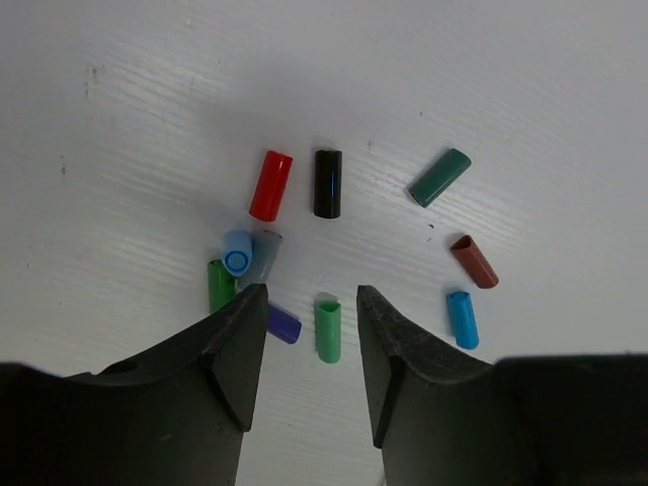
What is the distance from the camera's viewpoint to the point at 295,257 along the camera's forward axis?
193 millimetres

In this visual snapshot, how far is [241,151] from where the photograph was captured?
174 millimetres

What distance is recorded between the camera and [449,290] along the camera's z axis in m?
0.215

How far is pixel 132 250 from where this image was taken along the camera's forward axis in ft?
0.581

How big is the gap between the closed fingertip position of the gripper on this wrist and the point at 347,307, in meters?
0.061

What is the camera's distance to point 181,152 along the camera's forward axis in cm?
17.0

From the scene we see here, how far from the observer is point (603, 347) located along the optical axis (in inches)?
9.86

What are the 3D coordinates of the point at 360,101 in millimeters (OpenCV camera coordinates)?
(15, -66, 178)

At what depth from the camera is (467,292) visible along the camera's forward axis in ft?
0.715

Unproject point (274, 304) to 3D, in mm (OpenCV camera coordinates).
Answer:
(-26, 28, 198)

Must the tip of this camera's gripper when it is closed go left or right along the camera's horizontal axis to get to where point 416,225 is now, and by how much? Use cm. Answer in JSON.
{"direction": "right", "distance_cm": 5.1}

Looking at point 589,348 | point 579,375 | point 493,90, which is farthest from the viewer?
point 589,348

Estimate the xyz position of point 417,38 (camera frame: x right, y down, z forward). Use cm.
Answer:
(4.0, -9.3, 17.5)

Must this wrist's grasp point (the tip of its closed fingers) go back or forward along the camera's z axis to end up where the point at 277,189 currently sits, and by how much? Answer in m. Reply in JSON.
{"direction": "forward", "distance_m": 0.027}

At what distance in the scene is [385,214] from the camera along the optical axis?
0.196 m

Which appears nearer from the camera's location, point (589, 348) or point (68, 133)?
point (68, 133)

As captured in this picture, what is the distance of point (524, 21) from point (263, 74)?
12.4cm

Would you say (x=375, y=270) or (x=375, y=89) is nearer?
(x=375, y=89)

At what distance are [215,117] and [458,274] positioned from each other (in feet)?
0.475

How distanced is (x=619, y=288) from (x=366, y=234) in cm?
16.7

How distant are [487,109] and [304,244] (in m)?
0.110

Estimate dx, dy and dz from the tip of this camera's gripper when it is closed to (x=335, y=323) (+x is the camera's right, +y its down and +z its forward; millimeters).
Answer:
(10, 22, 52)

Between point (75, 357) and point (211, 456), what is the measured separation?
0.129m

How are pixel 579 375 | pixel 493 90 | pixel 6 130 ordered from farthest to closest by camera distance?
pixel 493 90 > pixel 6 130 > pixel 579 375

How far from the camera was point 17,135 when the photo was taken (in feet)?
0.512

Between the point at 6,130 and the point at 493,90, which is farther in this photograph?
the point at 493,90

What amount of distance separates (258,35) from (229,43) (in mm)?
12
